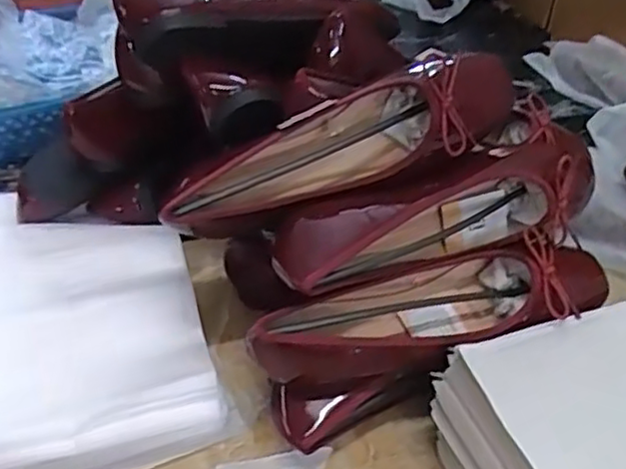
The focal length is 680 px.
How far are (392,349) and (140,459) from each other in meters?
0.19

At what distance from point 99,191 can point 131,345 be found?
18.7cm

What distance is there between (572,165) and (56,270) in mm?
418

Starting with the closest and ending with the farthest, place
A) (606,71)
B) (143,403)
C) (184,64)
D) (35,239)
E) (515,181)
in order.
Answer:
(143,403)
(515,181)
(184,64)
(35,239)
(606,71)

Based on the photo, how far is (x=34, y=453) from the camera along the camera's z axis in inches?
16.75

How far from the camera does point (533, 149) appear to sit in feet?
1.64

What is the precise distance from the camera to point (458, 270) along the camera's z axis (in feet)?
1.62

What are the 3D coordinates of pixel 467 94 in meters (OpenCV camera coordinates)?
(0.108, -0.098, 0.468)

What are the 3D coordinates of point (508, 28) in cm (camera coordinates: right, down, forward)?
(33.6, -35.4, 115.2)

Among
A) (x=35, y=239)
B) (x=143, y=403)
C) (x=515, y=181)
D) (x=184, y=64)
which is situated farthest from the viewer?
(x=35, y=239)

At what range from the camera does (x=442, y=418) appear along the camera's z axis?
1.466 ft

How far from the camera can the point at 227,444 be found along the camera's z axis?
483mm

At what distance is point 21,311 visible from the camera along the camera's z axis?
0.54m

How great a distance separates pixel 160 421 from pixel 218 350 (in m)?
0.12

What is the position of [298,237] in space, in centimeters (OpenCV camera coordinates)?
(-1.0, 0.2, 45.8)

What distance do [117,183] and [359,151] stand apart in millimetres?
264

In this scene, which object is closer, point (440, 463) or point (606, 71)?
point (440, 463)

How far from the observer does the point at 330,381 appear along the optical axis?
46.0cm

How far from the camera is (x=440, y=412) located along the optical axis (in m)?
0.45

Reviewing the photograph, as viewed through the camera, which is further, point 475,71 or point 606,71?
point 606,71

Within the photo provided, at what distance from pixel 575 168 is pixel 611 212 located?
195 mm

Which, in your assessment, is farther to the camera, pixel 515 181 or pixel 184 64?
pixel 184 64

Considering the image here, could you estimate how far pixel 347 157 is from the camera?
1.559ft
